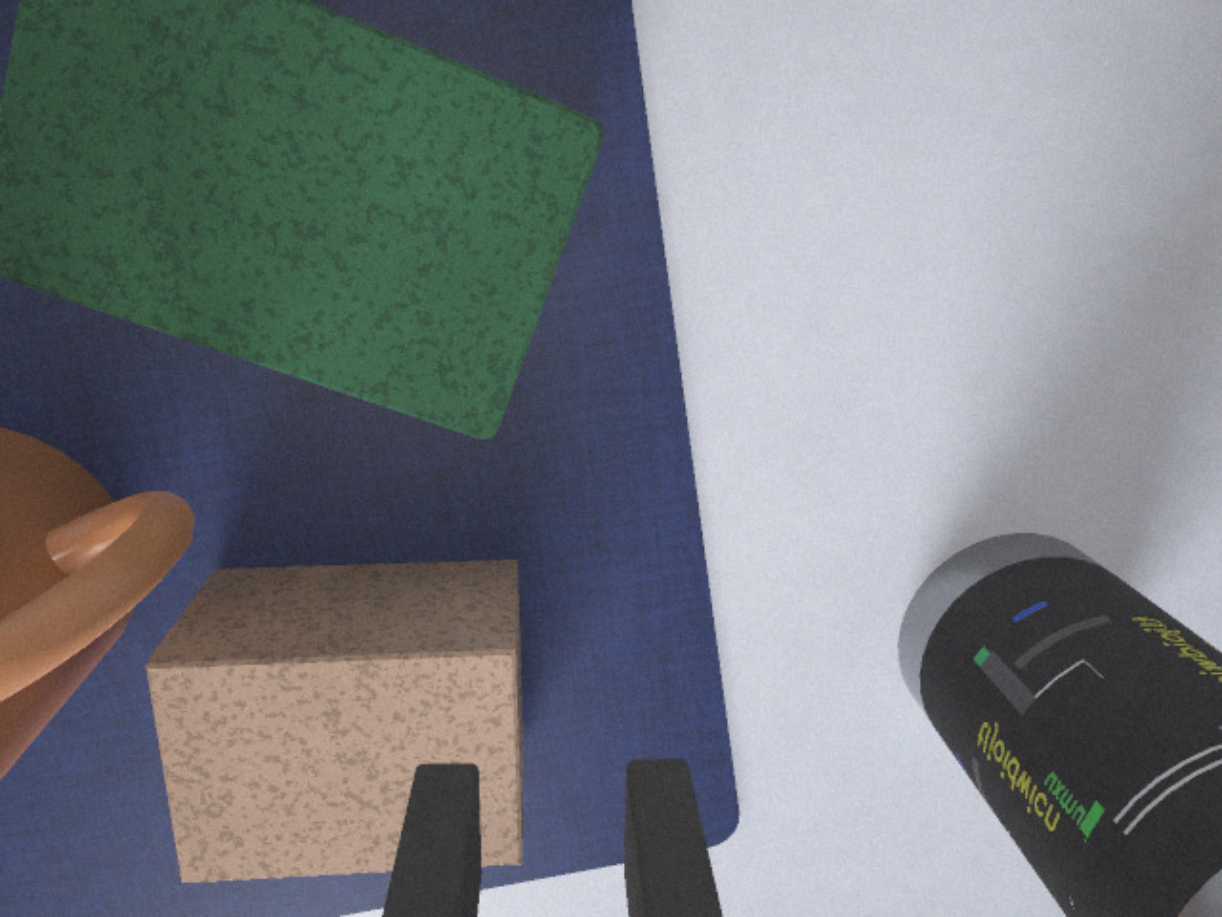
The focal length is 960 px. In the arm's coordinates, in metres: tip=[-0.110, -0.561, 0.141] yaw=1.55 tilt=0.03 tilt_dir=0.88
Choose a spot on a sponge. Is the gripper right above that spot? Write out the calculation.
Sponge: at (289, 193)
Where the gripper would land: (543, 567)
Error right in the picture ≈ -0.047 m
Error up in the picture ≈ 0.088 m
Picture right, in the arm's axes = (cos(yaw), sin(yaw)) = (cos(1.55), sin(1.55)) = (0.021, 1.000)
Picture up, in the arm's axes = (-sin(yaw), cos(yaw)) = (-1.000, 0.021)
Move = error right * picture right + error up * picture up = -0.047 * (0.021, 1.000) + 0.088 * (-1.000, 0.021) = (-0.089, -0.045) m
New position = tip + move = (-0.110, -0.561) + (-0.089, -0.045) = (-0.199, -0.606) m
Distance to move = sqrt((-0.089)^2 + (-0.045)^2) = 0.100 m
Lined up (within 0.02 m)? 0.100 >= 0.02, so no
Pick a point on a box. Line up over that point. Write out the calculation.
Box: at (337, 713)
Where the gripper would land: (543, 567)
Error right in the picture ≈ -0.042 m
Error up in the picture ≈ -0.010 m
Picture right, in the arm's axes = (cos(yaw), sin(yaw)) = (cos(1.55), sin(1.55)) = (0.021, 1.000)
Picture up, in the arm's axes = (-sin(yaw), cos(yaw)) = (-1.000, 0.021)
Move = error right * picture right + error up * picture up = -0.042 * (0.021, 1.000) + (-0.010) * (-1.000, 0.021) = (0.009, -0.042) m
New position = tip + move = (-0.110, -0.561) + (0.009, -0.042) = (-0.101, -0.603) m
Distance to move = sqrt(0.009^2 + (-0.042)^2) = 0.043 m
Lined up before moving (within 0.02 m)? 0.043 >= 0.02, so no
